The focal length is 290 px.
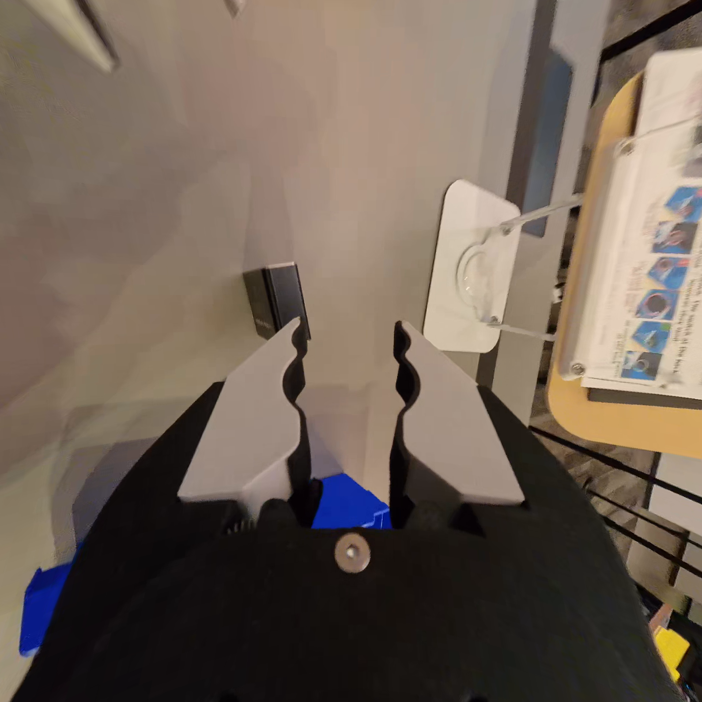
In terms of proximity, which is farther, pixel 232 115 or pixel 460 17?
pixel 460 17

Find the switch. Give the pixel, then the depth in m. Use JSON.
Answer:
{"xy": [278, 300], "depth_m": 0.222}

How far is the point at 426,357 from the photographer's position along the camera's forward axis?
0.10 m

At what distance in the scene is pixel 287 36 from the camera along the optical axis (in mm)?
265

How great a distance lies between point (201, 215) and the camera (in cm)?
25.9

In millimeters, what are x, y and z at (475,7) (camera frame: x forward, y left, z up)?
(354, -150, 413)

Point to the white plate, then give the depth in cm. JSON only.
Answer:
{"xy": [467, 265], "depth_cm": 41.6}

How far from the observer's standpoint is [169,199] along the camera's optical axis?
0.25 meters

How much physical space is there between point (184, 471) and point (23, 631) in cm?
24.3

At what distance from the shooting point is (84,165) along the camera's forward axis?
0.22 meters

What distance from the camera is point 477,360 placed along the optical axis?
48.3 cm

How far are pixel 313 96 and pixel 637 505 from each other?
509.0 cm

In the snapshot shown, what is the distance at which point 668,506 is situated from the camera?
3324 mm

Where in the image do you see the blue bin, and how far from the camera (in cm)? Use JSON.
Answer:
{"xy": [350, 500], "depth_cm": 32.3}

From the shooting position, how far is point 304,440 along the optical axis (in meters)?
0.07

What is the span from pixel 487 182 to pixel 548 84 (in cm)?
19.1

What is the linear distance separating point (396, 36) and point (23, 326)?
1.447 feet

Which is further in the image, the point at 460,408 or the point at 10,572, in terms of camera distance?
the point at 10,572

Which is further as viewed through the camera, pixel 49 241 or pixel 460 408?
pixel 49 241

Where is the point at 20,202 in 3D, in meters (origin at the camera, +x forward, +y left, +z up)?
(0.205, 0.230, 0.103)
